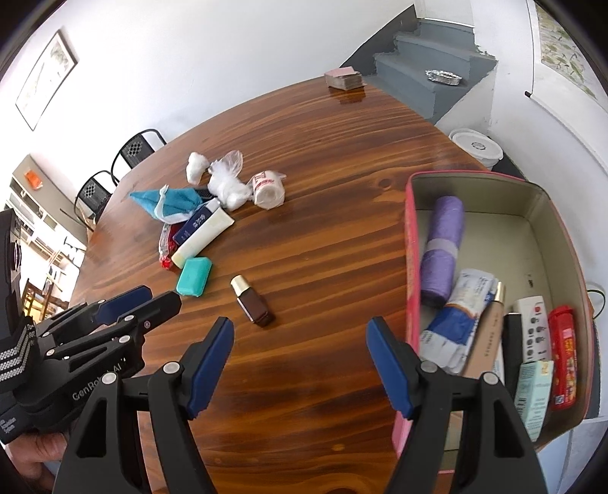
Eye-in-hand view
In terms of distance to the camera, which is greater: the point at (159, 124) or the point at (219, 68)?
point at (159, 124)
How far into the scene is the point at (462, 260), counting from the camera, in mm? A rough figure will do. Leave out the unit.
189
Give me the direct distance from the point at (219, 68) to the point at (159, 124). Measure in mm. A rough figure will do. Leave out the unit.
756
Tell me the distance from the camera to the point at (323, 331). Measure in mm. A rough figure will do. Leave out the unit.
202
